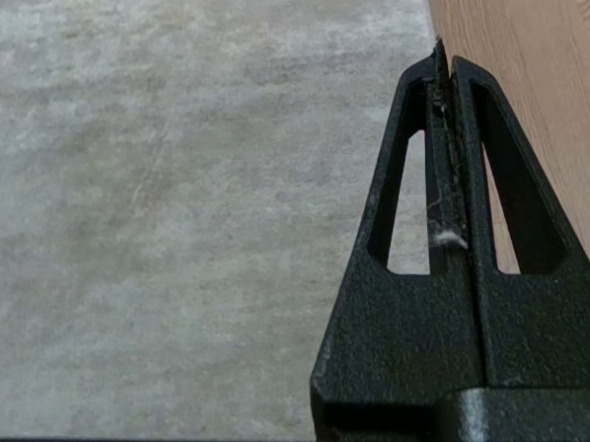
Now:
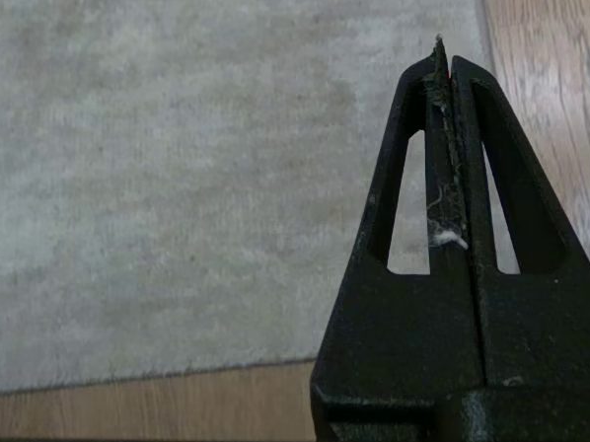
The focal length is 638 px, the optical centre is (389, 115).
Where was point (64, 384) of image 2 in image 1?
out of view
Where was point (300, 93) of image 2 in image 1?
[313, 278]
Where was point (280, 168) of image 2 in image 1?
[292, 344]
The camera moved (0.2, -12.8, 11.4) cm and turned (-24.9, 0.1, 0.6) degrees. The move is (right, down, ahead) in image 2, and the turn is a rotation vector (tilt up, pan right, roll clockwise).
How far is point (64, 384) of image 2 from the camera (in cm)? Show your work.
Match in image 1: out of view, so can't triangulate
Depth by eye ≈ 65.2 cm
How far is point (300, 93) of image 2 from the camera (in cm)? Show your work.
Match in image 1: (313, 278)
Lens distortion: small
Corrected for the turn = (313, 278) rotated by (24.9, -0.1, -0.6) degrees = (313, -3)
Parallax in y = -3 - 93 = -96 px
Pixels from centre = -3 - 115 = -118 px
Depth = (focal length · move down - pixels from centre · move ahead) / parallax = (638 · (-12.8) - (-118) · 11.4) / (-96) = (-8166.4 - (-1345.2)) / (-96) = -6821.2 / (-96) = 71.1 cm
